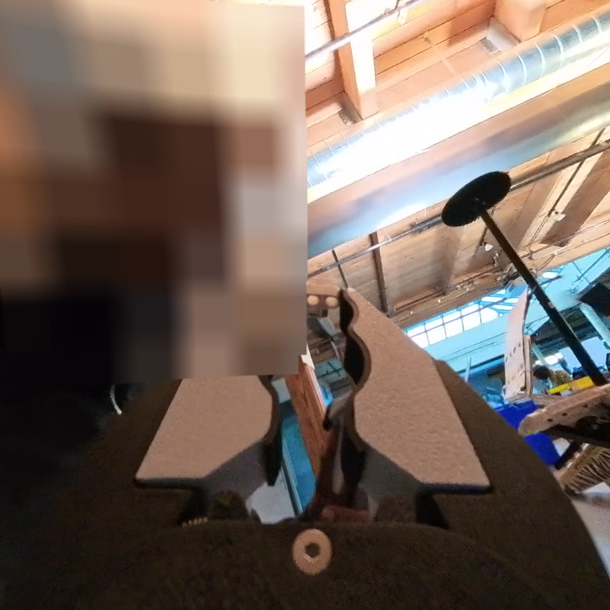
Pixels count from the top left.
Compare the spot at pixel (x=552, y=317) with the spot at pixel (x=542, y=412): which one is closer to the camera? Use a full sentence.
Looking at the spot at pixel (x=552, y=317) and the spot at pixel (x=542, y=412), the camera sits closer to the spot at pixel (x=542, y=412).

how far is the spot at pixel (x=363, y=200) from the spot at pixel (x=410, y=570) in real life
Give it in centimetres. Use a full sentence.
The actual distance between the spot at pixel (x=410, y=570) and the spot at pixel (x=363, y=200) is close to 301.9 cm.

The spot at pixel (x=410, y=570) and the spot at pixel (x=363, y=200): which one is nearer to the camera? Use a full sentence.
Between the spot at pixel (x=410, y=570) and the spot at pixel (x=363, y=200), the one more in the foreground is the spot at pixel (x=410, y=570).

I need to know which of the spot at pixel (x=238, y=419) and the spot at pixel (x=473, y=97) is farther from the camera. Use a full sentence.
Comparing how far the spot at pixel (x=238, y=419) and the spot at pixel (x=473, y=97) are from the camera, the farther is the spot at pixel (x=473, y=97).

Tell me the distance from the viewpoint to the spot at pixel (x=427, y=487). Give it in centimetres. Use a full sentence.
The estimated depth of the spot at pixel (x=427, y=487) from the camera is 6.0 cm.

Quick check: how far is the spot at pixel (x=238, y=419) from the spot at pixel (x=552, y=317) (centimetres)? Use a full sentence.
The distance of the spot at pixel (x=238, y=419) from the spot at pixel (x=552, y=317) is about 198.9 cm.

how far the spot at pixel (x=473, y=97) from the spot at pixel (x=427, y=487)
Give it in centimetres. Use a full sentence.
From the spot at pixel (x=473, y=97) to the spot at pixel (x=427, y=487) it is 285.3 cm.

